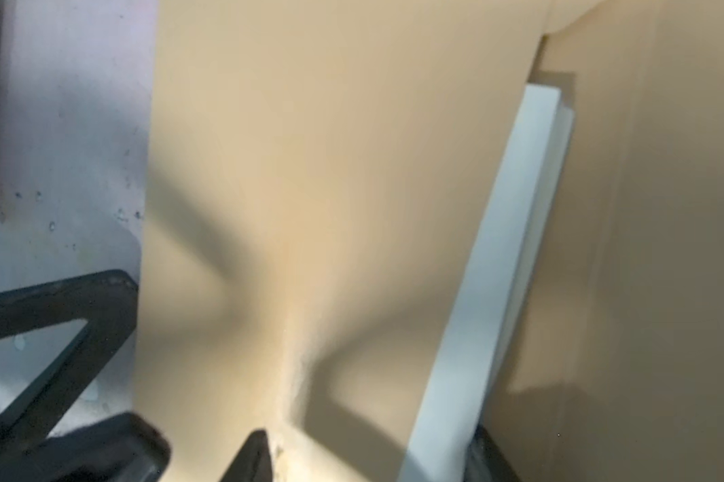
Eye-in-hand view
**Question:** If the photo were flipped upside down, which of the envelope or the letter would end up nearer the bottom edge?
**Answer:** the envelope

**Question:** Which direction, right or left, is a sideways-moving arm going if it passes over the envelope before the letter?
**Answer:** right

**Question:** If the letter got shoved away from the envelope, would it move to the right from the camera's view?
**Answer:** yes

